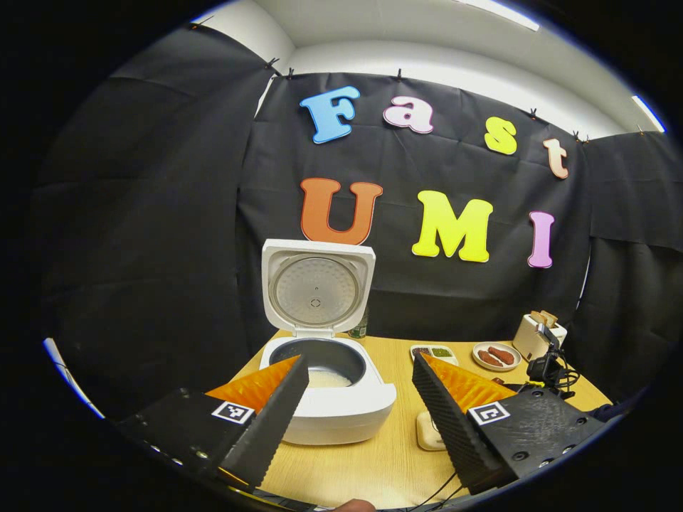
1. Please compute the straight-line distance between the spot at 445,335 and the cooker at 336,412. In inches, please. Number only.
29.4
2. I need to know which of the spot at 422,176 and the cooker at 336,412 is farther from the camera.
spot at 422,176
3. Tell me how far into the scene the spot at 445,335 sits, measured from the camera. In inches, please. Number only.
32.1
